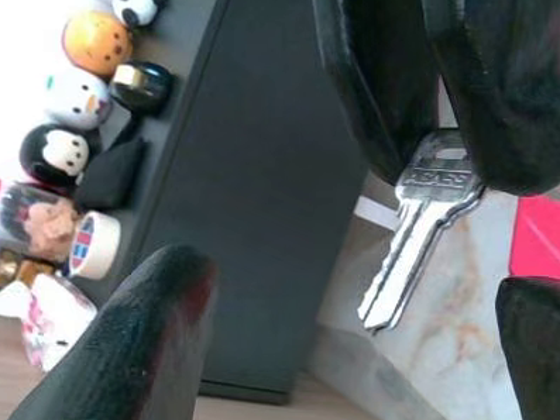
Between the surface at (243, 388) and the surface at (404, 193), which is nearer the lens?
The surface at (404, 193)

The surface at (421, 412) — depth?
Approximately 0.962m

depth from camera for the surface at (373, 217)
Approximately 1.077m

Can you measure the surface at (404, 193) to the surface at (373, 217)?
Approximately 0.980m

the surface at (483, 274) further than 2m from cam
Nope

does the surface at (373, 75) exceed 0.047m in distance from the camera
Yep

